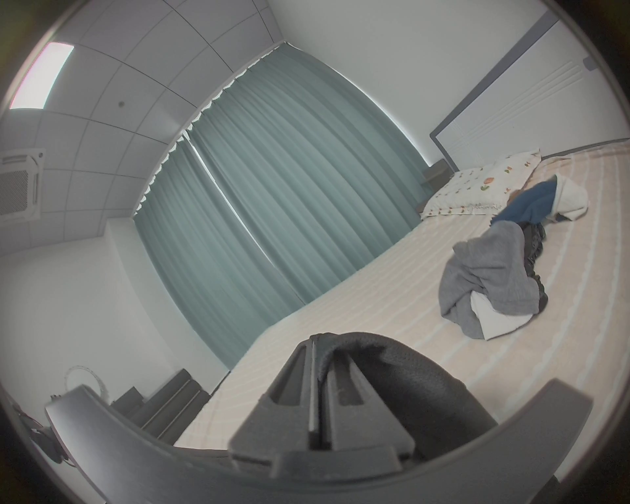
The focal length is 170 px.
[request] Depth check: is the spot at (213,156) in front of the spot at (336,108) from the camera's point of view? Write 1 for yes and 0 for no.
[reply] 0
[request] So how far away from us is the spot at (228,252) in this picture?
[reply] 1.67m
[request] How far is the spot at (175,240) from where the picture was taken?
[reply] 1.78m
[request] Who's closer to the camera, the spot at (354,303) or the spot at (294,264)?
[reply] the spot at (354,303)
